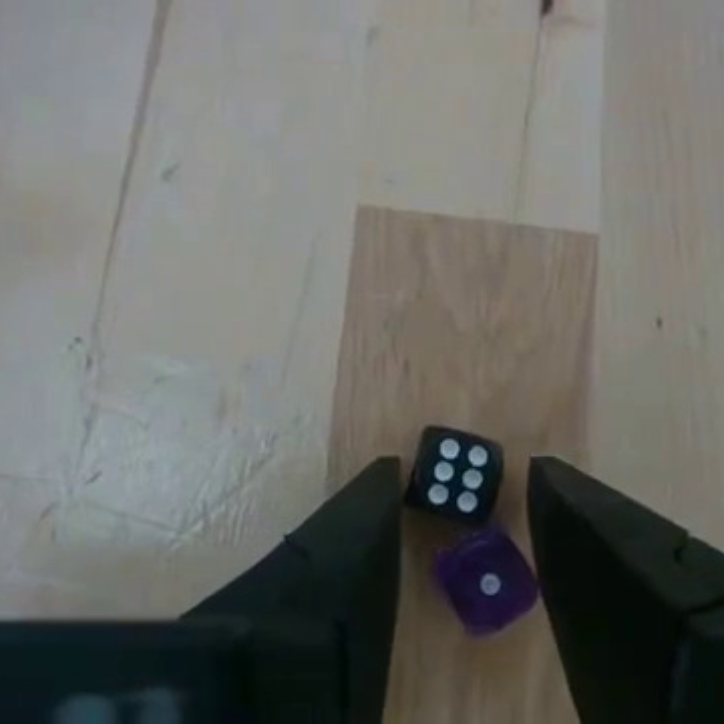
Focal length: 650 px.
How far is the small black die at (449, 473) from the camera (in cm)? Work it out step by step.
Actual size ≈ 1.4 cm
Edges: (415, 464), (499, 487)
Size in pixels = √((499 - 415)² + (487 - 464)²) = 87 px
Distance from the camera = focal length × actual size / size in pixels = 650 × 1.4 / 87 = 10.5 cm
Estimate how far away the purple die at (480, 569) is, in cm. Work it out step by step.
Actual size ≈ 1.4 cm
Edges: (463, 540), (512, 623)
Size in pixels = √((512 - 463)² + (623 - 540)²) = 96 px
Distance from the camera = focal length × actual size / size in pixels = 650 × 1.4 / 96 = 9.5 cm
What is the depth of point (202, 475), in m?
0.111
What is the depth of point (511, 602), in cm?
9.9
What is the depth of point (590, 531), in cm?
7.9
